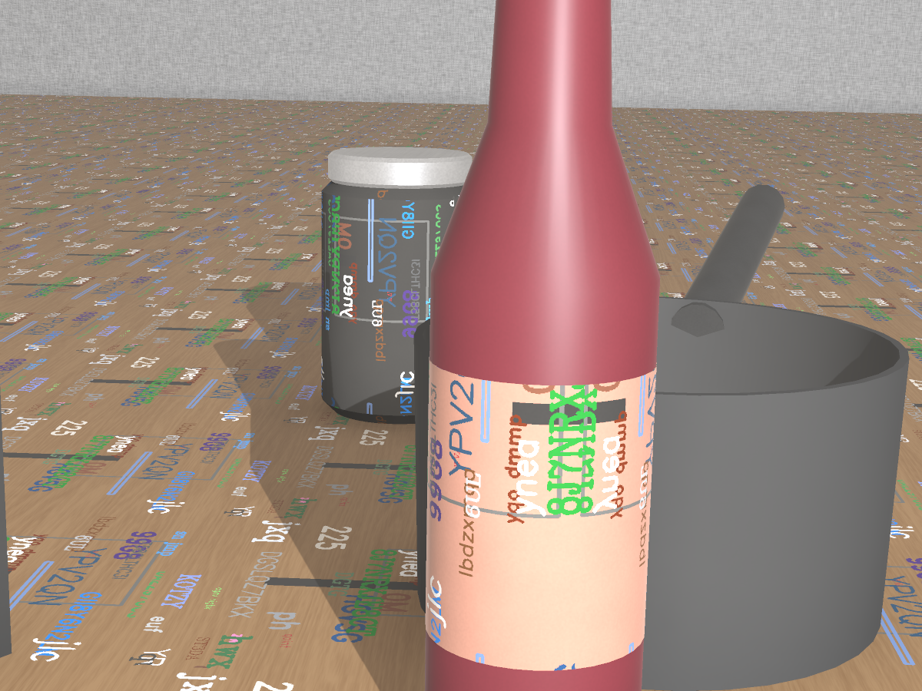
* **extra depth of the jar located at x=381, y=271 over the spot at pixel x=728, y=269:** 115 mm
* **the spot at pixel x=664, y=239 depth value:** 1493 mm
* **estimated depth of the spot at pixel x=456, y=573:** 403 mm
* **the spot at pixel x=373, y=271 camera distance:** 774 mm
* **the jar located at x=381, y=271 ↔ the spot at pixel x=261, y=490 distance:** 145 mm
